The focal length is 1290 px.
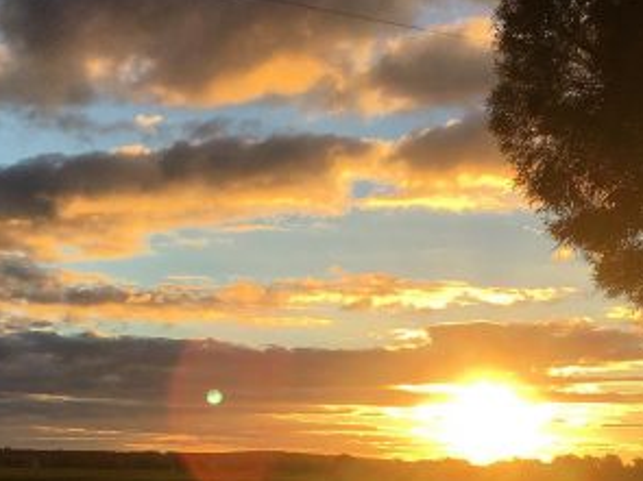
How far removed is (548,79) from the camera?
2031 cm

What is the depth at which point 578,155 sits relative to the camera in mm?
19911

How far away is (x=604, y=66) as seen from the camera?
1915 cm

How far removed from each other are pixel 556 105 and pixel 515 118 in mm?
1085

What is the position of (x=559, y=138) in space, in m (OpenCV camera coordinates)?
(3.76, -1.62, 20.37)

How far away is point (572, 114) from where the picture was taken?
64.8 feet

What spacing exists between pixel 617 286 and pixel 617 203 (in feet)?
4.81

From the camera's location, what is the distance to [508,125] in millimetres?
21070

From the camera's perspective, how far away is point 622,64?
18.7m

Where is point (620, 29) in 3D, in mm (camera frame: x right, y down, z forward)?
(4377, -3097, 18906)

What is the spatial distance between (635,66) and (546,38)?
2.38 meters

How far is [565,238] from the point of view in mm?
20640

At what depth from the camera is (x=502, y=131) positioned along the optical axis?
21.2 metres

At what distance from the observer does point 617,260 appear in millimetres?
20018

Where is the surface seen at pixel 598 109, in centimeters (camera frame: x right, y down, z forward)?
(412, -194, 1917)
